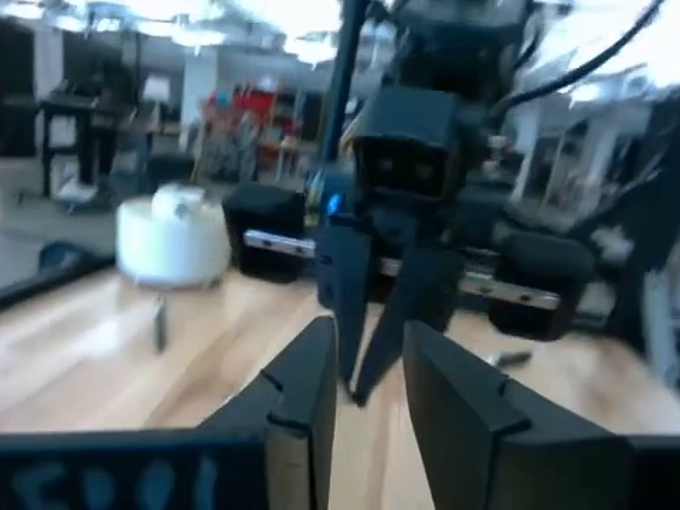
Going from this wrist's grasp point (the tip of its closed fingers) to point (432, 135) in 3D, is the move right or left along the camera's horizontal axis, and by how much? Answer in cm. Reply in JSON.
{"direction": "right", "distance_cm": 3.3}

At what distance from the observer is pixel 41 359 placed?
39.5cm

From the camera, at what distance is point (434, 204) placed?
23.9 cm

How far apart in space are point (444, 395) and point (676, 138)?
0.663m

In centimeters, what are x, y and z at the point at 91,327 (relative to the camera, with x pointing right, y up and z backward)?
(-25.5, -7.5, -46.3)

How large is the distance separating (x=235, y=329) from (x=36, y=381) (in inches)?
7.76

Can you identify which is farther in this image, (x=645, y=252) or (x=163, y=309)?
(x=645, y=252)

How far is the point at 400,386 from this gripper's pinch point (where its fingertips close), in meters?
0.356

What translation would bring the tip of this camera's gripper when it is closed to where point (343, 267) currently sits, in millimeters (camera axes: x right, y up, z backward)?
(-7, 14, -115)

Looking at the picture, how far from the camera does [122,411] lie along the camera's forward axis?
346 millimetres

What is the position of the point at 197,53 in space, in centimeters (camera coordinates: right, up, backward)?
(-142.7, 202.2, -457.0)

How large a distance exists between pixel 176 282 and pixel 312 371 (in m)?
0.551

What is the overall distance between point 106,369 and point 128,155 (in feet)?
14.334

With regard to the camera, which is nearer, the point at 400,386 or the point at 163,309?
the point at 400,386

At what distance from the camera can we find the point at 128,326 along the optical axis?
1.561ft

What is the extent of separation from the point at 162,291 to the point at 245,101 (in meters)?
4.524

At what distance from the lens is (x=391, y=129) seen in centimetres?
21.0

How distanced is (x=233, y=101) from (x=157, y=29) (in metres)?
0.963

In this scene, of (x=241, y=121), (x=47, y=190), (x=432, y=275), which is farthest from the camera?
(x=241, y=121)

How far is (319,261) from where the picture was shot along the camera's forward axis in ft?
0.783

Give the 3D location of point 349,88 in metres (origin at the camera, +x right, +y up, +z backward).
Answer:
(0.020, 0.374, -1.034)

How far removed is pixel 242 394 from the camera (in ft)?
0.224

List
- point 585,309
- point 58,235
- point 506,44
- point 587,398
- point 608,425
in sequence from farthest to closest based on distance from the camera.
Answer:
point 58,235
point 585,309
point 587,398
point 608,425
point 506,44

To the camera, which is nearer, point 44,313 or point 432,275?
point 432,275

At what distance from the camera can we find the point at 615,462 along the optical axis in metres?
0.040

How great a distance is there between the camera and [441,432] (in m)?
0.079

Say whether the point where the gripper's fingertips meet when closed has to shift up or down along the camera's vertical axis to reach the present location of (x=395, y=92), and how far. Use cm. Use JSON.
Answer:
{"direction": "up", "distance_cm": 9.7}
